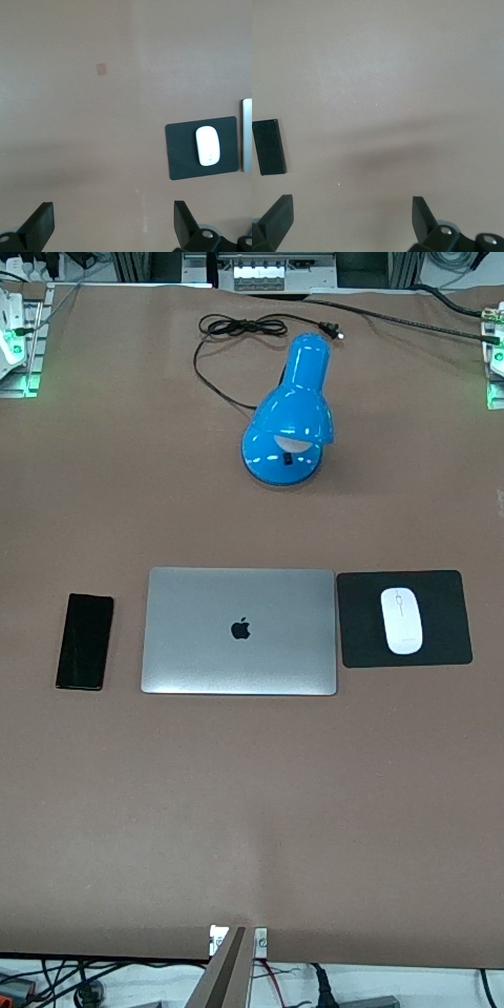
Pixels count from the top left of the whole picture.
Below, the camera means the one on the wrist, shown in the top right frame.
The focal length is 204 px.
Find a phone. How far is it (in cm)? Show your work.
Pixel: (269, 146)
Opposite edges: (264, 120), (274, 174)
Size in pixels = √((274 - 264)² + (174 - 120)²) = 55 px
Real size ≈ 15.8 cm
Depth = focal length · real size / size in pixels = 204 · 15.8 / 55 = 58.6 cm
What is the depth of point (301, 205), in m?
0.600
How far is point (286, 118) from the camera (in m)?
0.560
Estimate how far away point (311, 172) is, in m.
0.583
